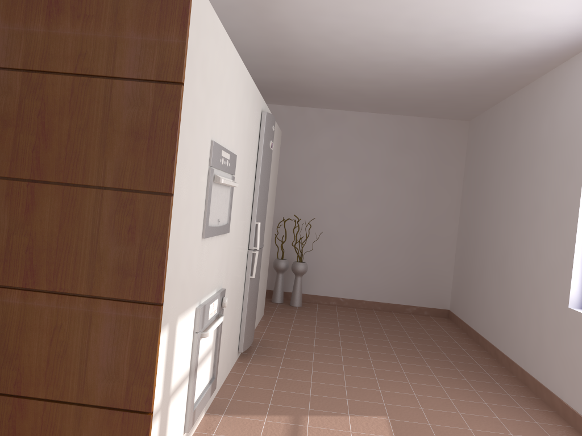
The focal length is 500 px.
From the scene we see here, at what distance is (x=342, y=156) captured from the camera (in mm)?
6458

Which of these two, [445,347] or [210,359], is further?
[445,347]

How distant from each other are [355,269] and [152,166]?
491cm

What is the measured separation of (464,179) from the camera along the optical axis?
248 inches

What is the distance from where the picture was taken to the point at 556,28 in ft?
10.5

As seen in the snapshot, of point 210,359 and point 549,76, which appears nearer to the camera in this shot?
point 210,359

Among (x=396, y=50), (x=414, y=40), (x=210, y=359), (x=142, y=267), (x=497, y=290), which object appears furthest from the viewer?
(x=497, y=290)

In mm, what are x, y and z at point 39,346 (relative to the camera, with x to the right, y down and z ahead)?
(-926, 472, 1856)

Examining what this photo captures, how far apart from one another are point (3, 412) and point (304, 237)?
4.83m

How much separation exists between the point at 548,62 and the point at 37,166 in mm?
3679

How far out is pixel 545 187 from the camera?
3930 millimetres

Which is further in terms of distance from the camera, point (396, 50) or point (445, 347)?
point (445, 347)

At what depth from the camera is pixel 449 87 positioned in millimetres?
4842

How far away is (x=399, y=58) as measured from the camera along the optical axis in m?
4.12

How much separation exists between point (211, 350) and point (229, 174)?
0.98 m

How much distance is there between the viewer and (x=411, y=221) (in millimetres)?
6412

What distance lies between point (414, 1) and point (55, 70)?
2129 mm

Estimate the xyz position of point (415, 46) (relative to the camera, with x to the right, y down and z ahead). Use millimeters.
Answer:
(938, -1294, 3807)

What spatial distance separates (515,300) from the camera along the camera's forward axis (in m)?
4.30

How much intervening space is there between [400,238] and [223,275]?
3906 millimetres

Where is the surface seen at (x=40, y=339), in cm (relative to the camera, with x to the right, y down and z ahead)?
(-92, 45, 186)

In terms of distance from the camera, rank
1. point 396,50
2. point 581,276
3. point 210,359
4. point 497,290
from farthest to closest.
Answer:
1. point 497,290
2. point 396,50
3. point 581,276
4. point 210,359

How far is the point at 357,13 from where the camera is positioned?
328 centimetres
